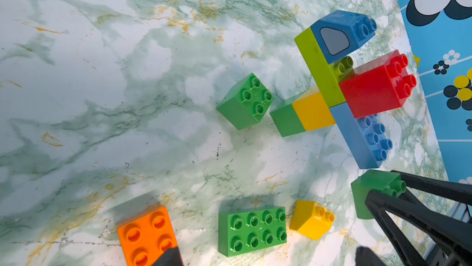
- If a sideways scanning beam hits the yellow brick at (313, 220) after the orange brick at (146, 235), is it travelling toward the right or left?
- right
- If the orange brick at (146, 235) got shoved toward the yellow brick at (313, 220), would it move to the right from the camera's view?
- yes
